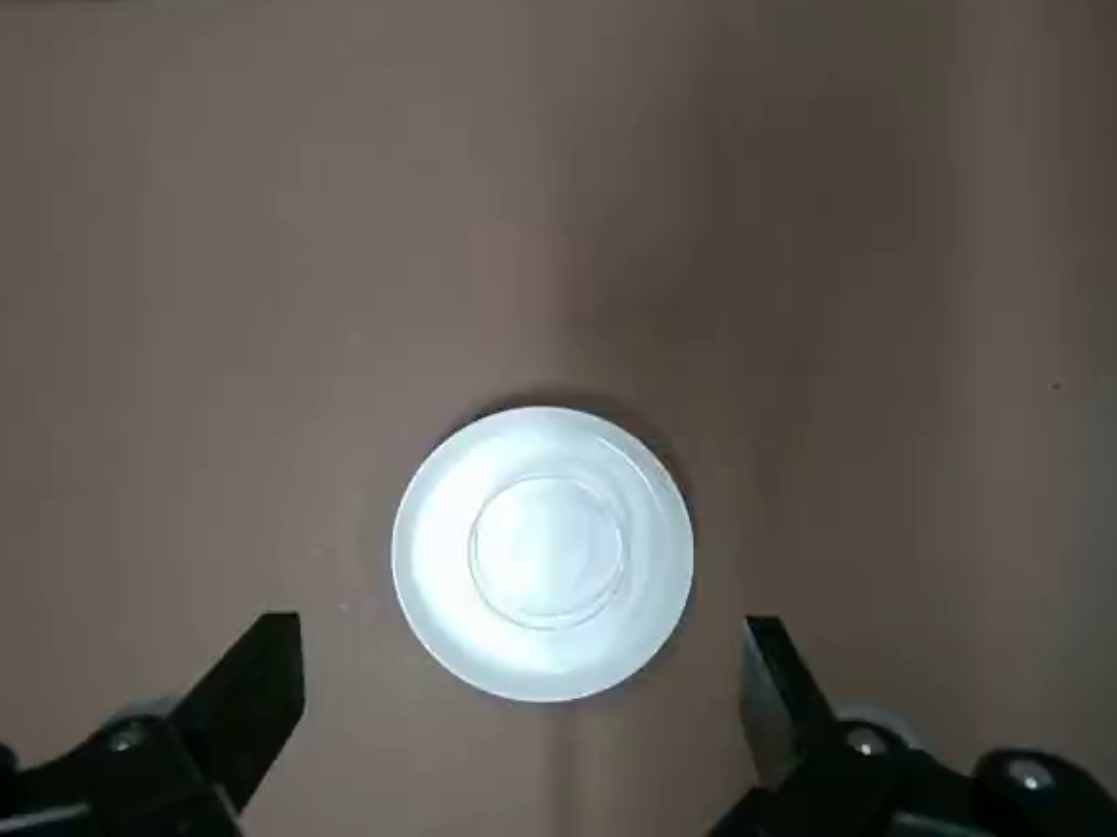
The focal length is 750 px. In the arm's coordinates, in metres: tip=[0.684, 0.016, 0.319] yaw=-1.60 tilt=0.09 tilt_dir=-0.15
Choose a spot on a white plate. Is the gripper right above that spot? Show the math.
White plate: pixel (544, 543)
Where the gripper would land: (555, 447)
Offset right in the image ≈ -0.008 m
Offset up in the image ≈ -0.061 m
Image right, in the arm's axes = (cos(yaw), sin(yaw)) = (cos(-1.60), sin(-1.60)) = (-0.029, -1.000)
Image up, in the arm's axes = (-sin(yaw), cos(yaw)) = (1.000, -0.029)
Move = offset right × image right + offset up × image up = -0.008 × (-0.029, -1.000) + (-0.061) × (1.000, -0.029) = (-0.061, 0.010) m
Target = tip + move = (0.684, 0.016) + (-0.061, 0.010) = (0.623, 0.026) m
Length of the move = √((-0.061)² + 0.010²) = 0.062 m
Lined up (within 0.02 m)? 0.062 ≥ 0.02, so no
